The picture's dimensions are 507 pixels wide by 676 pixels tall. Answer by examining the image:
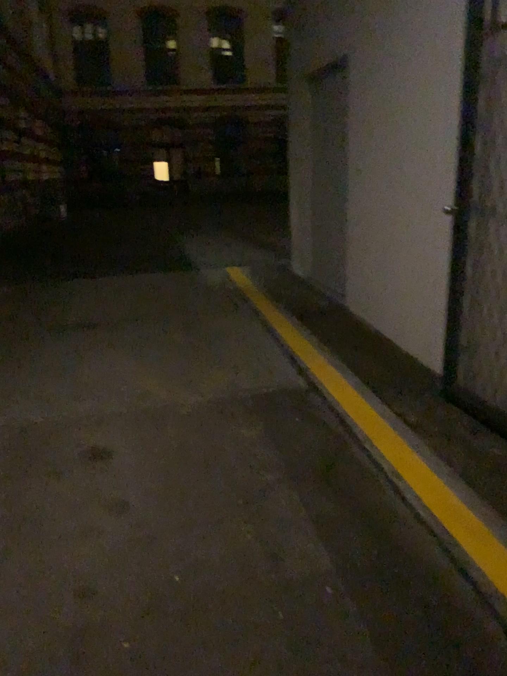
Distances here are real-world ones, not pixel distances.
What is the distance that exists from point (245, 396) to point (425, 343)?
1.25 meters

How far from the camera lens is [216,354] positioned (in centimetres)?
433

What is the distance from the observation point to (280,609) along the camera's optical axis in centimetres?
190

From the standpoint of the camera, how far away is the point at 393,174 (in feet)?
13.2

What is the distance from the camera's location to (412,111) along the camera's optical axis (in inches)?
145

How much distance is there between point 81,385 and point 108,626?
7.25 feet

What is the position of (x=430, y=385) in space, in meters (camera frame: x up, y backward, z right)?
(-0.34, -3.46, 1.11)

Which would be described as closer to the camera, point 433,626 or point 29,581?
point 433,626

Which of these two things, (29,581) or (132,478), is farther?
(132,478)

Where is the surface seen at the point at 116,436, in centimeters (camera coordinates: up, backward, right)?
(-60, -316, -77)

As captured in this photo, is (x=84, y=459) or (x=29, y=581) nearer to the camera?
(x=29, y=581)

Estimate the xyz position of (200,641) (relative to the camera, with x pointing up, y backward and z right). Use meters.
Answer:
(-1.00, -1.78, -0.17)

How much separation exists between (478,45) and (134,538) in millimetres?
2923

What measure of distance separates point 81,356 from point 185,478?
2036 millimetres

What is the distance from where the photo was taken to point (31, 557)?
2.21 metres

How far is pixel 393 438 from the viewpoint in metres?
2.85

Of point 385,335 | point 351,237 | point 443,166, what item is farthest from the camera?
point 351,237

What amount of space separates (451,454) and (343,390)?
34.4 inches

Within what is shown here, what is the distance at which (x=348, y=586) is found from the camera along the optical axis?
6.55ft

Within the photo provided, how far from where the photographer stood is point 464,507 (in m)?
2.32

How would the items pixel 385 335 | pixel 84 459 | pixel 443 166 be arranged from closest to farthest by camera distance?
pixel 84 459 < pixel 443 166 < pixel 385 335

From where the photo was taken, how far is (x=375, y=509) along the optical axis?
243 centimetres

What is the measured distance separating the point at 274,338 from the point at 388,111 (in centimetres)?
192
